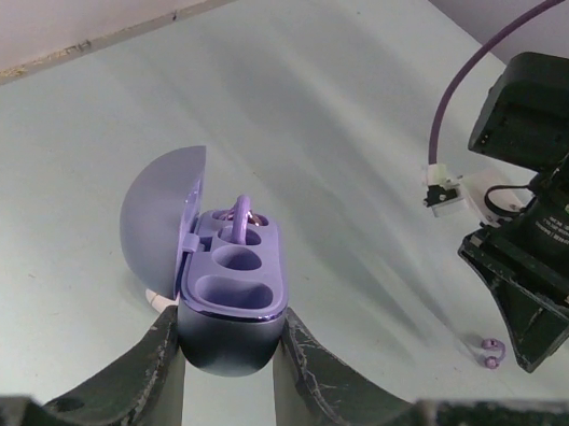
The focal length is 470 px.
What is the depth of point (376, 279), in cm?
47.4
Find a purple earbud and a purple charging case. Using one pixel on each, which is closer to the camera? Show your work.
Purple earbud: at (491, 344), depth: about 46.4 cm
Purple charging case: at (224, 277), depth: about 11.7 cm
Depths: 11.7 < 46.4
Closer: purple charging case
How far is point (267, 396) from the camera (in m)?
0.080
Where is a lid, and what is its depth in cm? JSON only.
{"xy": [161, 204], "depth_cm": 11.3}
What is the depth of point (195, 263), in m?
0.121
